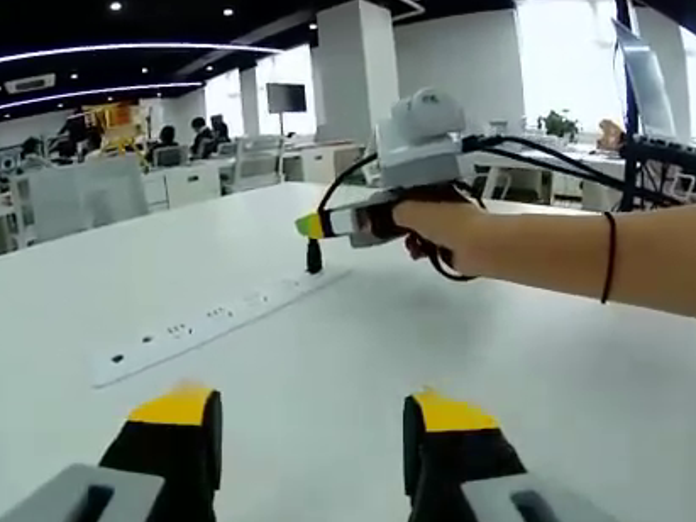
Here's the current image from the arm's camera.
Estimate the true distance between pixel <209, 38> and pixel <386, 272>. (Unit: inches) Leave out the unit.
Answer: 224.3
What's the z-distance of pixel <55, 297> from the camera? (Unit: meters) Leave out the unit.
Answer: 0.331
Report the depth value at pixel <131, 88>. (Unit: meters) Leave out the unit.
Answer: 4.574
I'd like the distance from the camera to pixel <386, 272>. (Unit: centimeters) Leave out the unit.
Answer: 39.5
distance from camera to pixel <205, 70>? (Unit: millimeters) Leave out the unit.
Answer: 4904
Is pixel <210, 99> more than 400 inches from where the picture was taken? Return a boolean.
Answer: false
